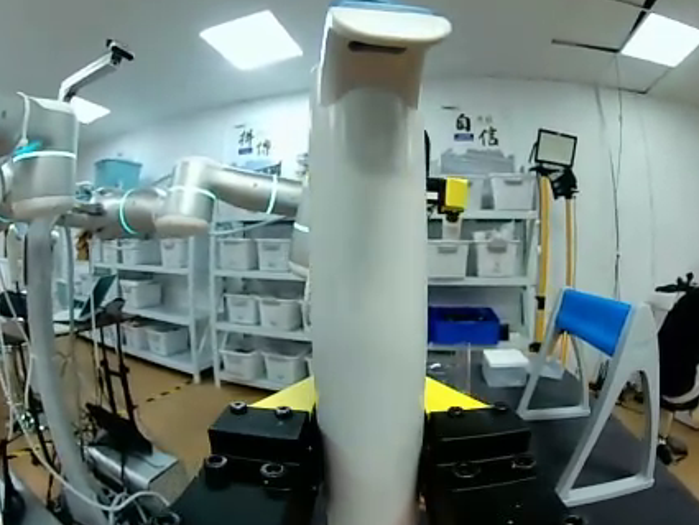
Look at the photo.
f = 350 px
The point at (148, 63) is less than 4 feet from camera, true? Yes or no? no
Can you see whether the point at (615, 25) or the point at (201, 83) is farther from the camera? the point at (201, 83)
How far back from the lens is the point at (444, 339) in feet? 6.7 feet
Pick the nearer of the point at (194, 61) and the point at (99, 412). the point at (99, 412)
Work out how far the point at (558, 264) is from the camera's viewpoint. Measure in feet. 7.6 feet
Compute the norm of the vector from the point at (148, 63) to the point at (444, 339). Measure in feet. 10.4 feet
